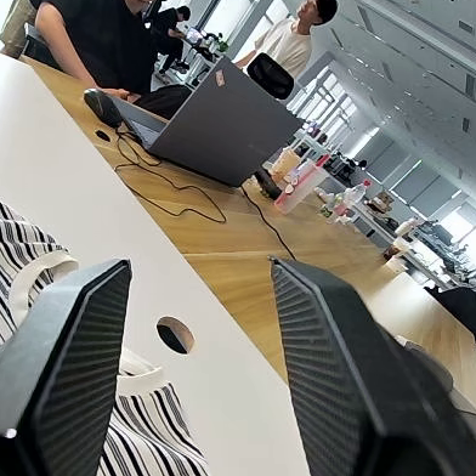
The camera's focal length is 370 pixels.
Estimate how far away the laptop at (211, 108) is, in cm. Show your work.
Real size ≈ 21.8 cm
Opposite edges: (169, 160), (242, 72)
Apparent size = √((242 − 169)² + (160 − 72)²) = 114 px
Depth = focal length × real size / apparent size = 370 × 21.8 / 114 = 70.8 cm
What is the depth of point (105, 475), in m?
0.233
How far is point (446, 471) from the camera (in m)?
0.046
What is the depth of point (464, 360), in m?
1.003
